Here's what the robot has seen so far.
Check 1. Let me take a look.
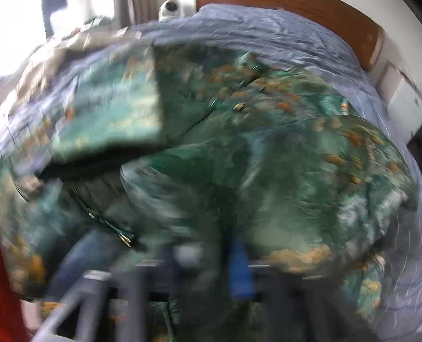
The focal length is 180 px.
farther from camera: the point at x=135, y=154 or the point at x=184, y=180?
The point at x=135, y=154.
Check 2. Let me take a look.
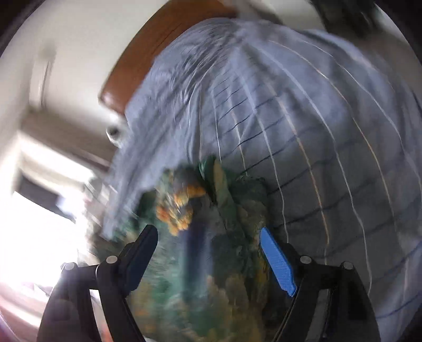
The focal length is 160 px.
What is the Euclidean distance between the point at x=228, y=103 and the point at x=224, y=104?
0.4 inches.
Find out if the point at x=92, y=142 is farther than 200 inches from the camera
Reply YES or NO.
NO.
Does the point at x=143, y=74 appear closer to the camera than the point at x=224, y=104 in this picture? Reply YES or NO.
NO.
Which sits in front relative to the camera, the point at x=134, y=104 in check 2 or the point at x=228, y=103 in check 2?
The point at x=228, y=103 in check 2.
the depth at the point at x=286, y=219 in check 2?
6.2 inches.
